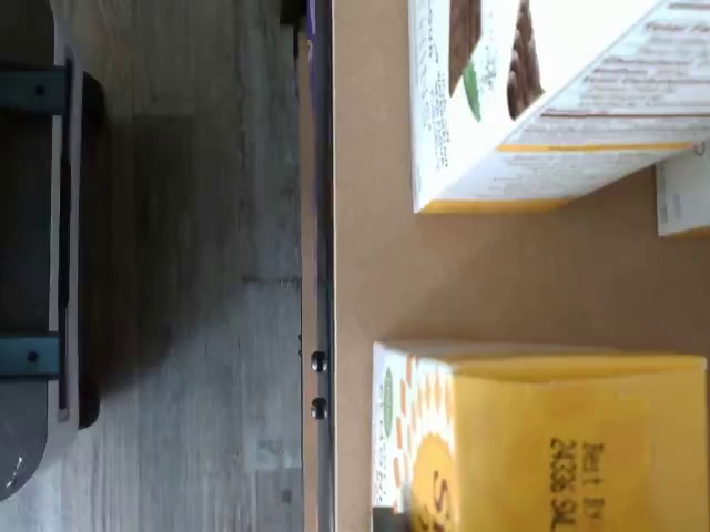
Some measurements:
The difference in camera distance, the surface at <454, 246> minus the surface at <499, 182>, is 5.6 centimeters.
The surface at <99, 239> lies at roughly 95.6 centimeters from the camera.
The depth of the surface at <66, 51> is 65.9 centimeters.
The picture puts the surface at <220, 476> at a depth of 94.8 centimeters.
A string stretched from the surface at <454, 246> to the surface at <162, 82> would measure 85.0 centimeters.
Measured from the camera, the farther of the surface at <462, 214> and the surface at <162, 82> is the surface at <162, 82>.
As the crow flies, the surface at <99, 239> to the surface at <220, 476> is 37.6 centimeters.
